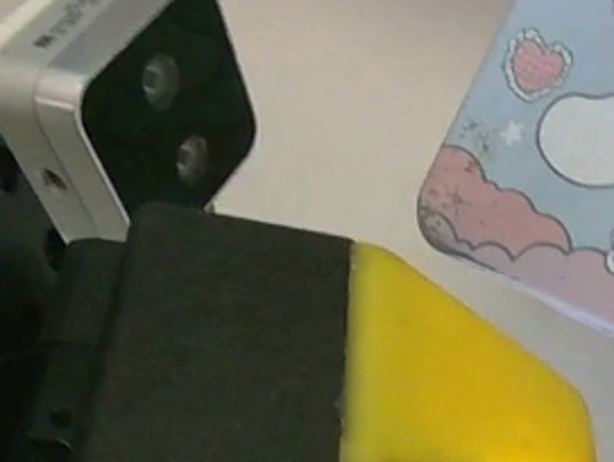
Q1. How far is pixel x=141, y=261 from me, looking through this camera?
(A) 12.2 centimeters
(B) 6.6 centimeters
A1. (A) 12.2 centimeters

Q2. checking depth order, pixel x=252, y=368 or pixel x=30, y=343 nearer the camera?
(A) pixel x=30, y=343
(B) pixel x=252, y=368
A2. (B) pixel x=252, y=368

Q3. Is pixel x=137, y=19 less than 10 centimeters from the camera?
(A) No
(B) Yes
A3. (A) No

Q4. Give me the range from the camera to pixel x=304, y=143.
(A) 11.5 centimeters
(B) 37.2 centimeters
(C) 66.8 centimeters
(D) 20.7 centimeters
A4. (B) 37.2 centimeters

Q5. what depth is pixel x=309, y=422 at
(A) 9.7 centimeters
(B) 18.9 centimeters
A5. (A) 9.7 centimeters

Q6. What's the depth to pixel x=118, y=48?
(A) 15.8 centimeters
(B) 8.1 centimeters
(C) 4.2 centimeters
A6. (A) 15.8 centimeters

